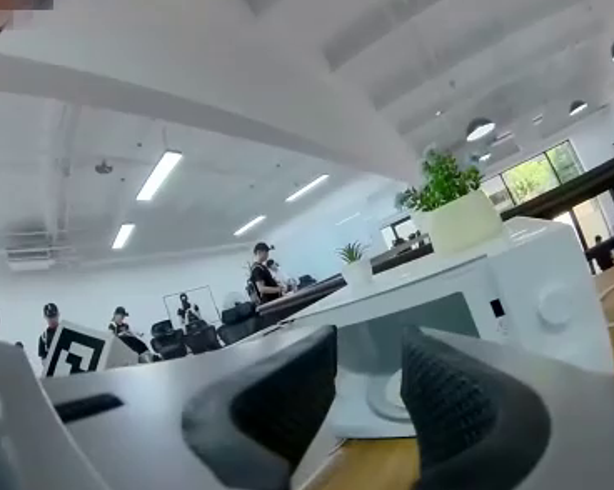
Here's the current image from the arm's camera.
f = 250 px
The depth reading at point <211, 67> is 1.4 m.
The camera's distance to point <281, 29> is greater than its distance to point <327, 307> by 1.9 m.
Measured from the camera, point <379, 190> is 5.2 m away.
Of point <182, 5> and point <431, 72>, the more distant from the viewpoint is point <431, 72>.
